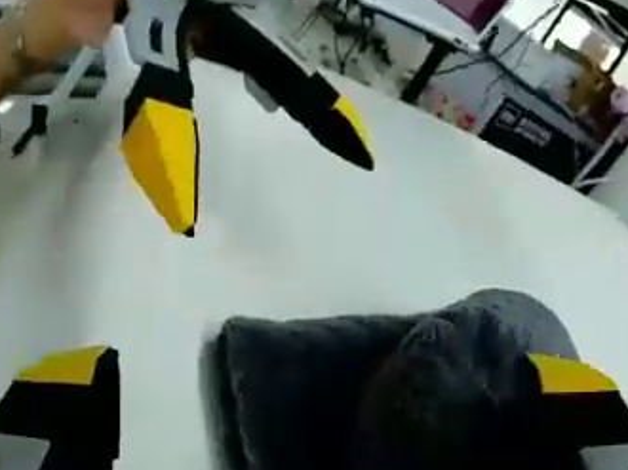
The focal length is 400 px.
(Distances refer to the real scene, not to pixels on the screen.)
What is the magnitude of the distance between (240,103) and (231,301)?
0.734 ft

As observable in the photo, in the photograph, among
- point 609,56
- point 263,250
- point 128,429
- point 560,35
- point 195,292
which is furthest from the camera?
point 560,35

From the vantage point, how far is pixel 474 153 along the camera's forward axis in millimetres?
594

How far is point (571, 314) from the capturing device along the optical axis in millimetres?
395

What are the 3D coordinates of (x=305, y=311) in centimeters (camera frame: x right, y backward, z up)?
(-0.5, -24.3, -4.7)

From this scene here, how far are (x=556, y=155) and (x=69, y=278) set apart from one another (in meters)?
2.671

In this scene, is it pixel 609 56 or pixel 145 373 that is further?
pixel 609 56

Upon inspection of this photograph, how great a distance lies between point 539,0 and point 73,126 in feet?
16.840

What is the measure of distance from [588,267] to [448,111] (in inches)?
76.19

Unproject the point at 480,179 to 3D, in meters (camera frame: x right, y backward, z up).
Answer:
(0.234, -0.529, 0.072)

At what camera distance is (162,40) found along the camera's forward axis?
0.495 ft

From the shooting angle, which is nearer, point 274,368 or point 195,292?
point 274,368

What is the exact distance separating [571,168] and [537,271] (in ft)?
7.815

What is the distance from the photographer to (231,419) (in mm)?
176

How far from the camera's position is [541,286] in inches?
15.96

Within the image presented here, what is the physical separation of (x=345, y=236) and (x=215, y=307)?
12.7cm

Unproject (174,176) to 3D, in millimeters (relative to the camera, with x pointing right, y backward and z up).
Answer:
(-48, -132, 19)

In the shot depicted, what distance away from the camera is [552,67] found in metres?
1.870

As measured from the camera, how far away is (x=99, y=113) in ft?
0.884

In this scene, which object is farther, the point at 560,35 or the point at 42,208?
the point at 560,35

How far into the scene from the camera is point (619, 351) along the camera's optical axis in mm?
395

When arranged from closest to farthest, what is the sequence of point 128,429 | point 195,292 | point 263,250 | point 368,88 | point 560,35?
1. point 128,429
2. point 195,292
3. point 263,250
4. point 368,88
5. point 560,35

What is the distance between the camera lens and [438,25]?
0.560 meters
